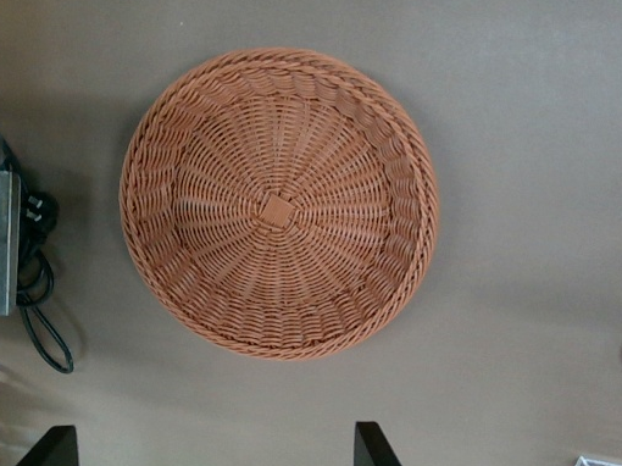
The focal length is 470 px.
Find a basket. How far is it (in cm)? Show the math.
Location: (279, 197)
Edge pixels: (120, 204), (437, 204)
Apparent size = 437 - 120 = 317 px
True size ~ 28.7 cm
Distance from the camera = focal length * true size / apparent size = 470 * 28.7 / 317 = 42.6 cm
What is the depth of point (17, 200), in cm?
44.4
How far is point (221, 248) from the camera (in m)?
0.493
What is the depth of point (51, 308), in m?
0.570
